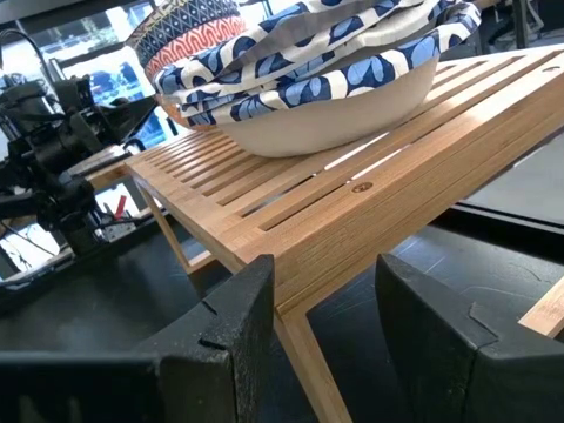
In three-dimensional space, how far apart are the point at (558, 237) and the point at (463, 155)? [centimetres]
Just about 25.7 centimetres.
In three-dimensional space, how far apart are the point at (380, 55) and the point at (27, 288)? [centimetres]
Just about 80.0 centimetres.
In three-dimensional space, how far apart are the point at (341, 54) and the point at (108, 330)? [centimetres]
Just about 47.8 centimetres.
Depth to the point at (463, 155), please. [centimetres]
About 17.2 centimetres.
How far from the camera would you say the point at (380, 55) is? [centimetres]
Estimated at 16.9 centimetres.
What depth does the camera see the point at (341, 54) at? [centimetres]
I'd say 17.2 centimetres.
